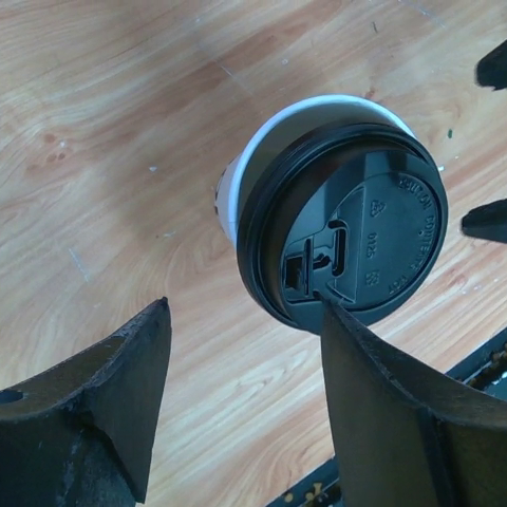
Relative to the end effector, the black lid falls on the right.
The estimated depth of the black lid from the camera is 167 millimetres.
